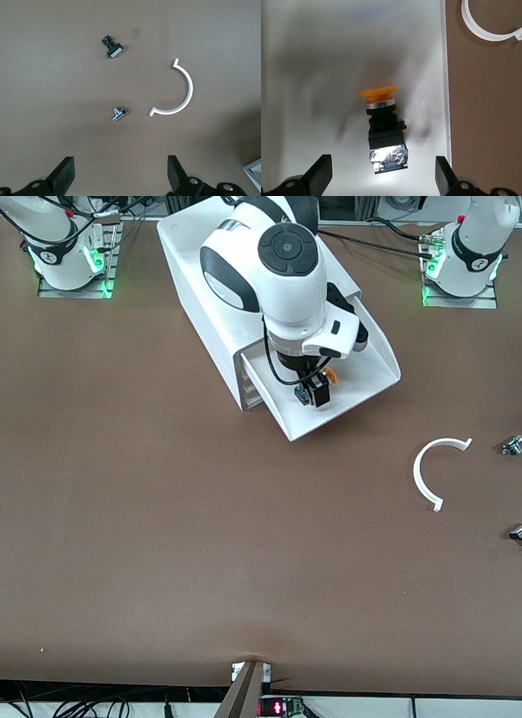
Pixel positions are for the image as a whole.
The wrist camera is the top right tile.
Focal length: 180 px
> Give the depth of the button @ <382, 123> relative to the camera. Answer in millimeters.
Estimated at 171 millimeters.
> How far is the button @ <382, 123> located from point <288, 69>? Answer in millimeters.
About 119 millimeters, straight-line.
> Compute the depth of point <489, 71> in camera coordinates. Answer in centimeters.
40.2 centimeters, roughly.
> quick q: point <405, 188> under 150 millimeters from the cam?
No
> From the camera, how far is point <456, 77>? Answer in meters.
It's about 0.403 meters away.
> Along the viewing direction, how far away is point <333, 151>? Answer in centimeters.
Around 19.6 centimeters.
